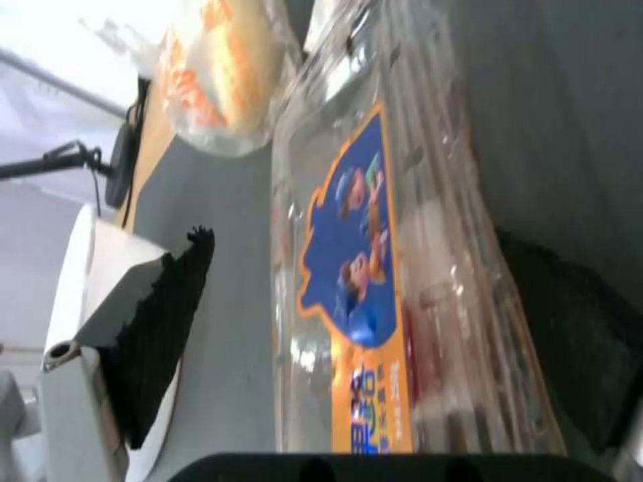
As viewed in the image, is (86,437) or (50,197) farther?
(50,197)

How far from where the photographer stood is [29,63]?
738 mm

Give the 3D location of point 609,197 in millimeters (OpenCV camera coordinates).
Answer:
(87, -10, 99)

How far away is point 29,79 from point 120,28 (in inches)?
29.70

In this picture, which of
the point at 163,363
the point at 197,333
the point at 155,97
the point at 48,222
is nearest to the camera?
the point at 163,363

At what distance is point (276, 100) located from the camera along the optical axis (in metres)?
0.23

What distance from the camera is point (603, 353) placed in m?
0.07

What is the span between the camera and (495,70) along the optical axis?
13.0 centimetres

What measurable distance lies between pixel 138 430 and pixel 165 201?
1.349 feet

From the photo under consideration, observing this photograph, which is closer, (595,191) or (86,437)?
(86,437)

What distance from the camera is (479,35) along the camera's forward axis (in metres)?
0.14

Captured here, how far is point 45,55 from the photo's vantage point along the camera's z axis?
0.73 metres

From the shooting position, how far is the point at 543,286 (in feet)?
0.31

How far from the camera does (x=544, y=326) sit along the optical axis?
9.3cm

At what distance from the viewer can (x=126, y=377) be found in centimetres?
7.7

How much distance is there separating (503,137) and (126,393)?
0.14 m

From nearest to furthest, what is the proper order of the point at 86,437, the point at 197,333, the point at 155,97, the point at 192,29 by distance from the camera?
the point at 86,437
the point at 192,29
the point at 197,333
the point at 155,97

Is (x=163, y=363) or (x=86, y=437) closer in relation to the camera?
(x=86, y=437)

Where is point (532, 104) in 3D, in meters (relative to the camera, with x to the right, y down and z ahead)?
(0.076, -0.037, 0.119)

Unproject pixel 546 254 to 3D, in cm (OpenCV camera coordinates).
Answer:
(6.6, 0.3, 9.7)

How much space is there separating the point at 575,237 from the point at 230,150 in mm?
229

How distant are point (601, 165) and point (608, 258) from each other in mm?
22
